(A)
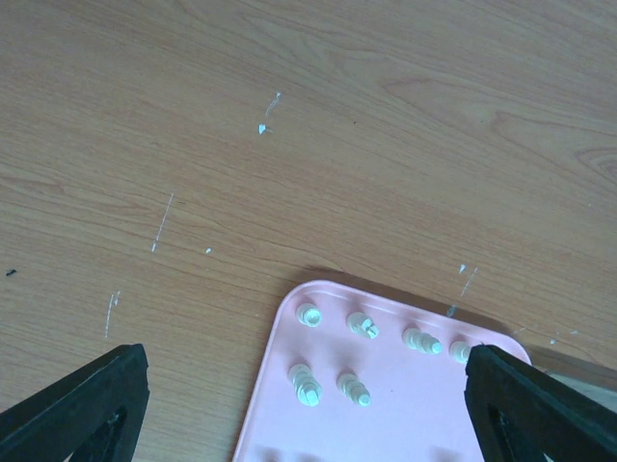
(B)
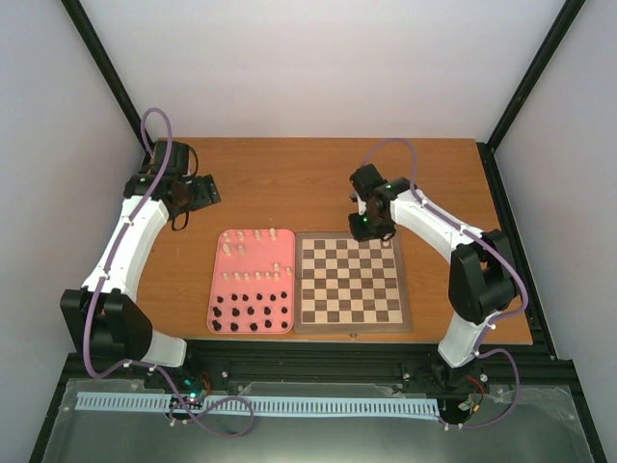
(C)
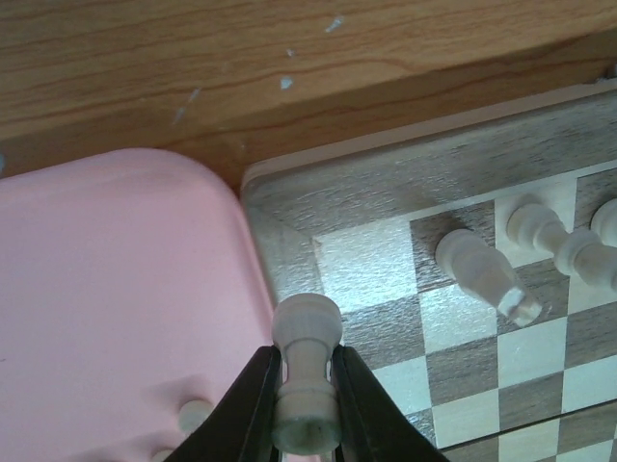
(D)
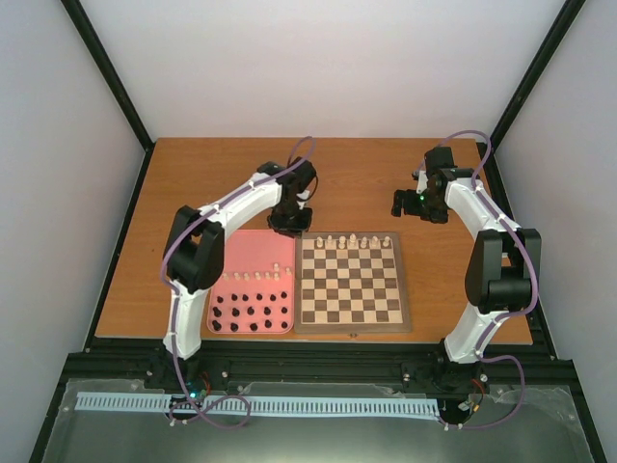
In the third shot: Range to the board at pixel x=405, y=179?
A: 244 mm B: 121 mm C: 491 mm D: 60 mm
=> B
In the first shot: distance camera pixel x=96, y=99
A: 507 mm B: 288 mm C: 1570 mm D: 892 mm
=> B
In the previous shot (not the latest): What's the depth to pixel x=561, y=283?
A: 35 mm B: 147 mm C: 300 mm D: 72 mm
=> B
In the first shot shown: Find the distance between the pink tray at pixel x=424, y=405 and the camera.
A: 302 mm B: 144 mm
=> A
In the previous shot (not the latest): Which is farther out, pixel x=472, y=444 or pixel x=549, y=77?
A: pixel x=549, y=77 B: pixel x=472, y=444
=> B
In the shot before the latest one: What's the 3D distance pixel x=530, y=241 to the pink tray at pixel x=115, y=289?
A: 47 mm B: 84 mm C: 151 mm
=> C
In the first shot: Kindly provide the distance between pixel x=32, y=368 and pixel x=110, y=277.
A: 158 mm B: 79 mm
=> B
